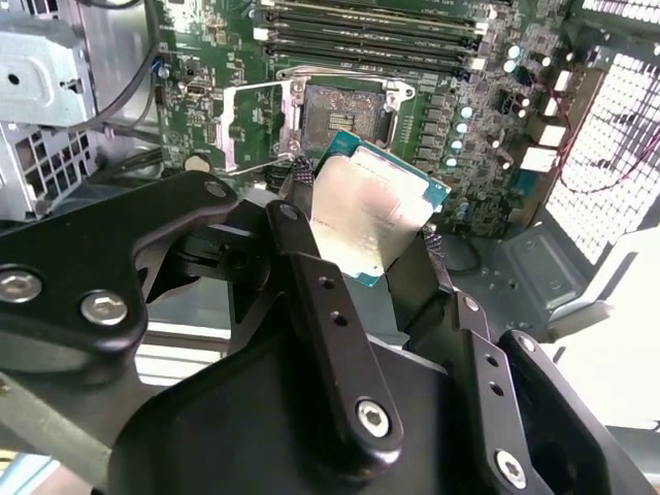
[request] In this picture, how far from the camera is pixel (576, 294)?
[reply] 9.7 inches
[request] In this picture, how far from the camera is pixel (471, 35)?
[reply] 10.8 inches
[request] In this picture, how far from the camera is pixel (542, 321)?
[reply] 10.1 inches
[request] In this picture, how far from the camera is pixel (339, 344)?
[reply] 2.8 inches
